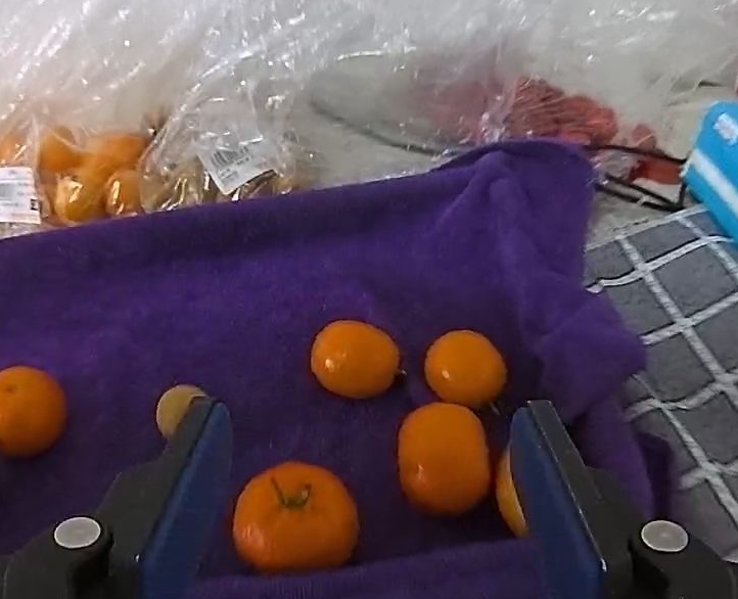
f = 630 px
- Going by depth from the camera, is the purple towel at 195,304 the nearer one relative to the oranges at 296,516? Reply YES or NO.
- NO
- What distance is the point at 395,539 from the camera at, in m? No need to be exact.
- 0.22 m
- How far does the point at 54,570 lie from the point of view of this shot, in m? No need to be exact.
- 0.07 m
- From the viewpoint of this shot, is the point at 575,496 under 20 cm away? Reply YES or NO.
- YES
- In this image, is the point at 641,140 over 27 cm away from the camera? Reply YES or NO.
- YES
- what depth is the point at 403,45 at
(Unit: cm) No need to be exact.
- 31 cm
